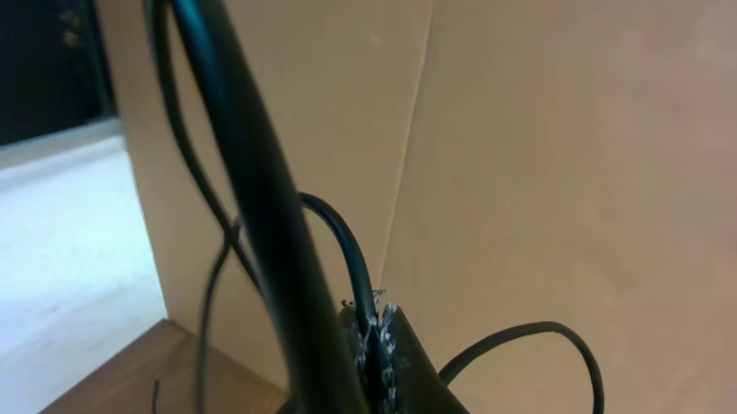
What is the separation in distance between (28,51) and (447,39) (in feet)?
1.594

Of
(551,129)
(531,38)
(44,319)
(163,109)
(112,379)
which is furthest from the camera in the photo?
(112,379)

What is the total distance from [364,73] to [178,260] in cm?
46.4

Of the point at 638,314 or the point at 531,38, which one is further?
the point at 638,314

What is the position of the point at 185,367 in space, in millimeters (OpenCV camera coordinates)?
(-322, 282, 666)

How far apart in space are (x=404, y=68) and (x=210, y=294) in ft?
1.586

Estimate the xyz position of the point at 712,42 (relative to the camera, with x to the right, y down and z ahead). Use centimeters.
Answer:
(20.2, -9.6, 22.3)

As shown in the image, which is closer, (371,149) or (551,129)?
(551,129)

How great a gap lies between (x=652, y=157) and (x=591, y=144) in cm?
3.9

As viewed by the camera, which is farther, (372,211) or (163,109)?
(163,109)

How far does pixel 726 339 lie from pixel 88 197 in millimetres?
710

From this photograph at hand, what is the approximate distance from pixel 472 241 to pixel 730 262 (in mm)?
181

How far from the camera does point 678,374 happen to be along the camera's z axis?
32.3cm

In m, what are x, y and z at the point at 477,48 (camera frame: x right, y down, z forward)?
(0.080, -0.116, 0.278)

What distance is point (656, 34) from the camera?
9.13 inches

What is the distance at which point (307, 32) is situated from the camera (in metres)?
0.328

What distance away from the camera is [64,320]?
1.785 ft

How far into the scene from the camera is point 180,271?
24.68 inches

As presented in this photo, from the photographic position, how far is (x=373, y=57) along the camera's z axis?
0.314 m

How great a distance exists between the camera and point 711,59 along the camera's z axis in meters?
0.227

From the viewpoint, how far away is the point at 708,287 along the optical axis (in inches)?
11.15

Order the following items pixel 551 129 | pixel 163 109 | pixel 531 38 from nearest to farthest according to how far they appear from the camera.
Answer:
pixel 531 38
pixel 551 129
pixel 163 109

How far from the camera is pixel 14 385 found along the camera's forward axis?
0.511m
